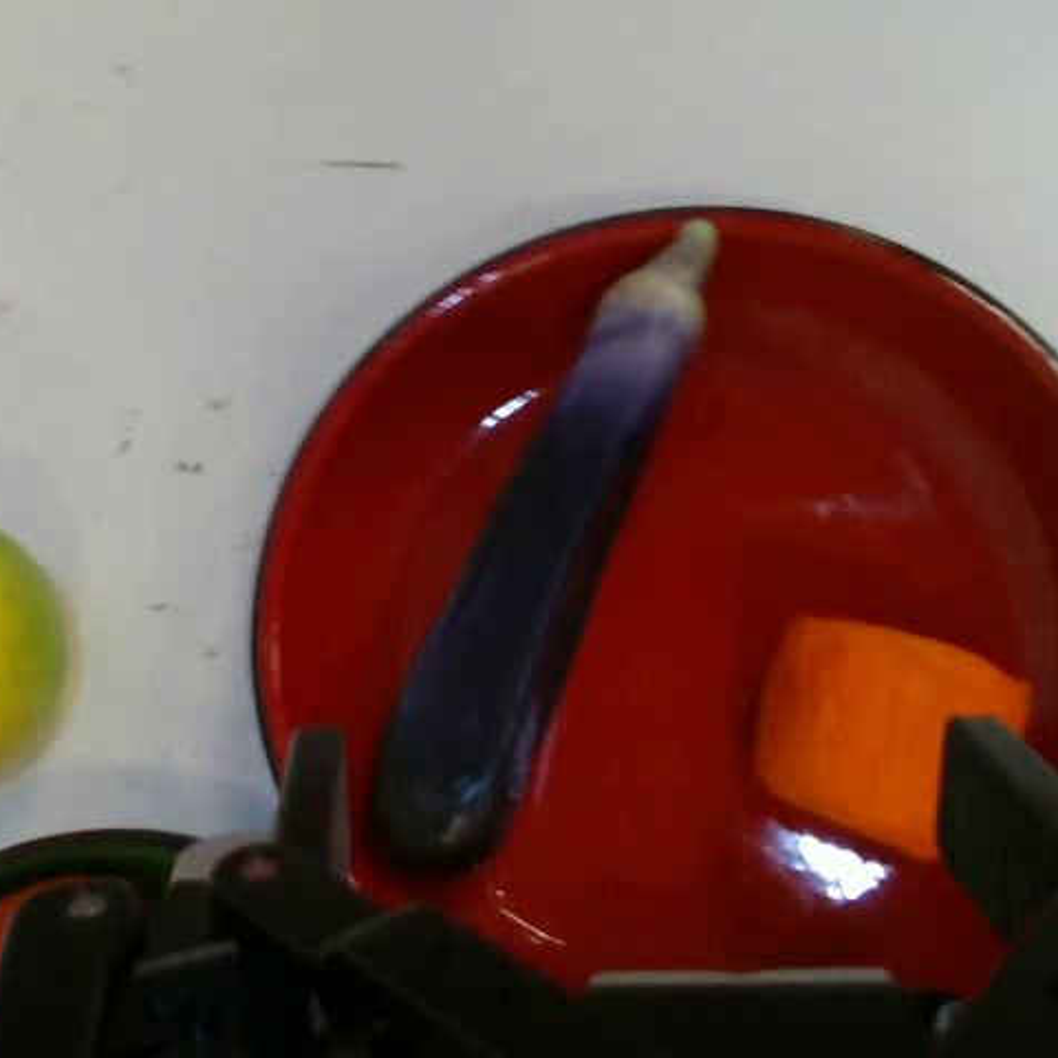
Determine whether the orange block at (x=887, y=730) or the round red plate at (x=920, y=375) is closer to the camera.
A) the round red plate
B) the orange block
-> B)
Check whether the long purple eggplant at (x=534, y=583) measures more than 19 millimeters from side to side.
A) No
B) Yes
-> B)
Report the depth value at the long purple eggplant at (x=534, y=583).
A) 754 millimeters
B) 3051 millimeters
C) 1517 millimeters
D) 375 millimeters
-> D)
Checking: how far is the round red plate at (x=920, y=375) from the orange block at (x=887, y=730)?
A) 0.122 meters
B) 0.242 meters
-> A)
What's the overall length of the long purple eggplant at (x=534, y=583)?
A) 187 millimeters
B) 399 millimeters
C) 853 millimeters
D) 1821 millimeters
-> A)
